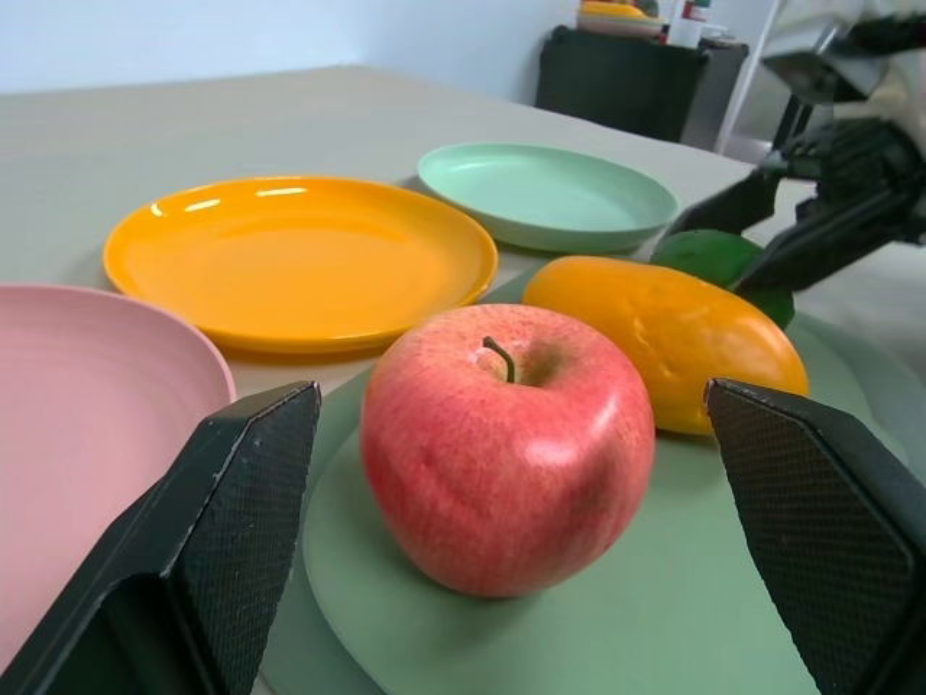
Looking at the apple, how wide is it? Answer: 0.071 meters
Camera distance of the apple? Answer: 0.122 meters
